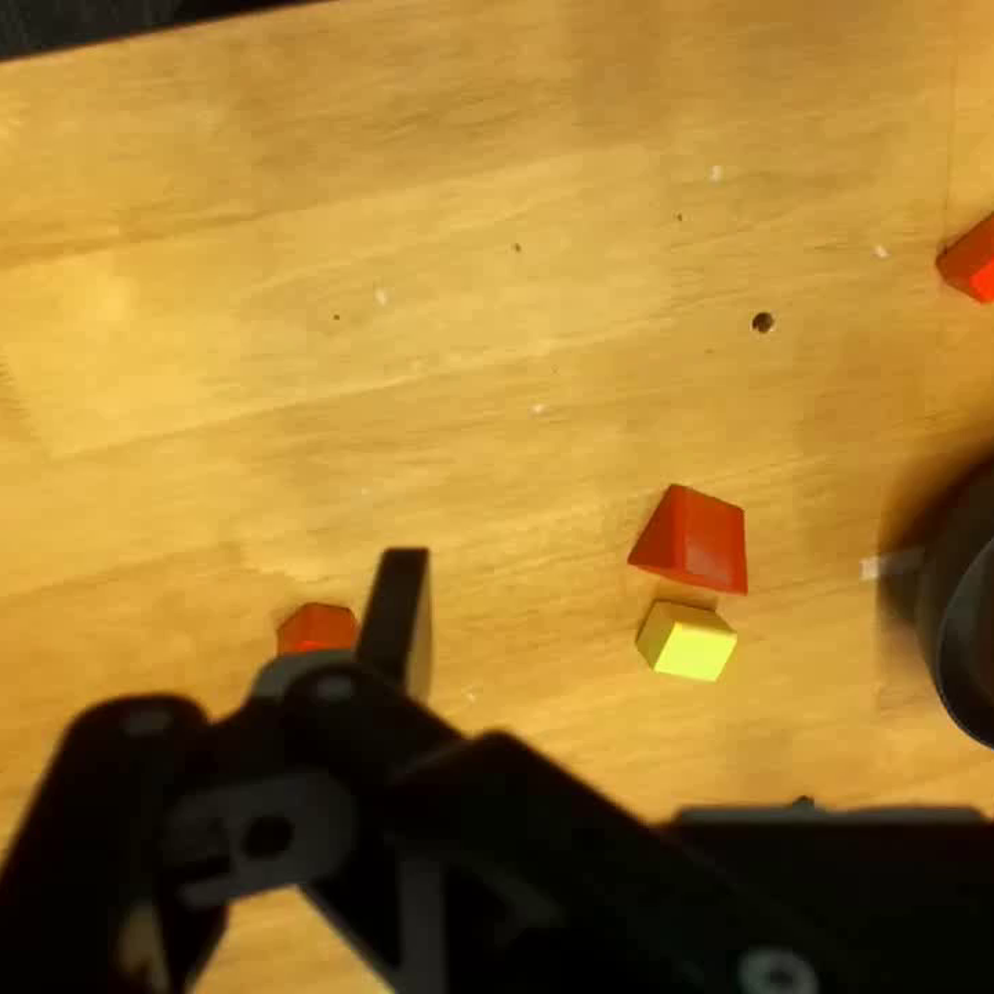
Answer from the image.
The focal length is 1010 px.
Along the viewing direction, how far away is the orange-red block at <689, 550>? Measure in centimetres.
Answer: 44.8 cm
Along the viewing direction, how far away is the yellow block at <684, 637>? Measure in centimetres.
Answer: 47.5 cm
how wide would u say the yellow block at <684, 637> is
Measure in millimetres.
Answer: 45 mm
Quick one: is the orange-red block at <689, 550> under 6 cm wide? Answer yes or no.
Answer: yes
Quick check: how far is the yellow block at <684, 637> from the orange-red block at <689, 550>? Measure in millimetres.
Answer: 50 mm
